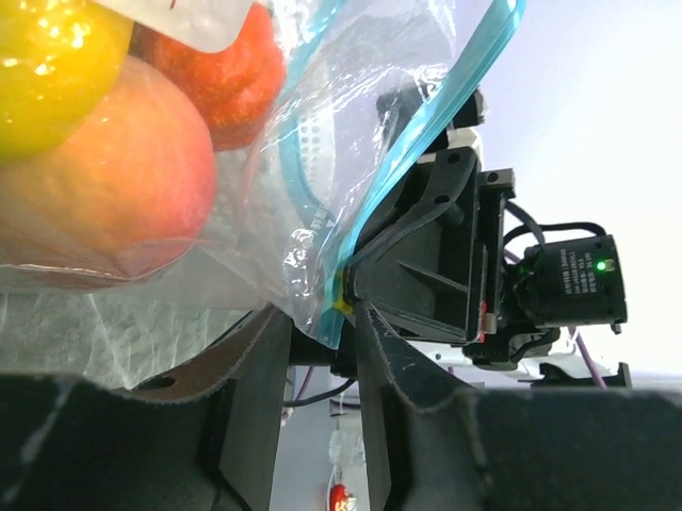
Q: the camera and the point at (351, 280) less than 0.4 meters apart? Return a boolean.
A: True
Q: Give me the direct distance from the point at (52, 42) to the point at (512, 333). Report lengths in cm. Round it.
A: Roughly 31 centimeters
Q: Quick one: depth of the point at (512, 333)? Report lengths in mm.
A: Roughly 309 millimeters
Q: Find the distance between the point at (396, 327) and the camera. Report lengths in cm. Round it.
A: Roughly 18 centimeters
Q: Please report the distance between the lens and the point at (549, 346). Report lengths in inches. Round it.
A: Roughly 14 inches
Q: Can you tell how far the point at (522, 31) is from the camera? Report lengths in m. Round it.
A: Roughly 0.65 meters
